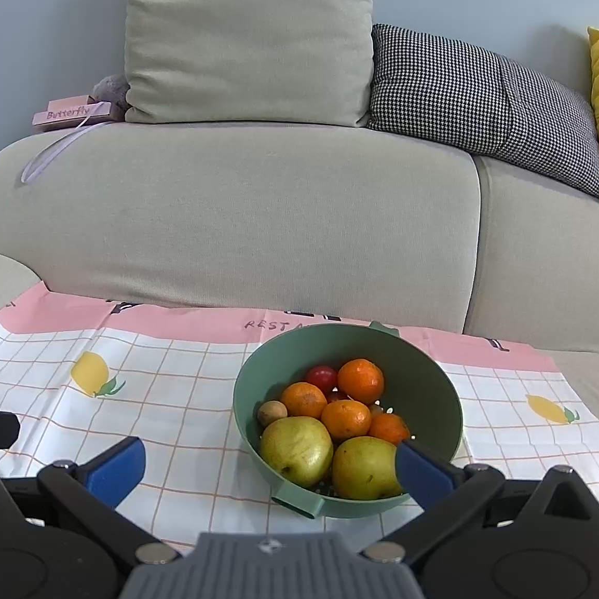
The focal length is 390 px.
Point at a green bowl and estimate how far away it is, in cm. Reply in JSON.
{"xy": [444, 415], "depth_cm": 32.2}
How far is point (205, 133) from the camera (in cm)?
55.1
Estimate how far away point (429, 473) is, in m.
0.112
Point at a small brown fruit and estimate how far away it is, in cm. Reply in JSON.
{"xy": [272, 413], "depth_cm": 35.1}
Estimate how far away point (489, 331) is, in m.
0.585
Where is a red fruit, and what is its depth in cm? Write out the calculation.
Location: (323, 377)
Opposite edges: (310, 369), (336, 386)
Size in pixels = sqrt((336 - 310)**2 + (386 - 369)**2) = 31 px
Physical size ~ 3.2 cm
Depth = focal length * physical size / size in pixels = 390 * 3.2 / 31 = 40.3 cm
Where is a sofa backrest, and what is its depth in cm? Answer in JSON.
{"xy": [226, 223], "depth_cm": 56.6}
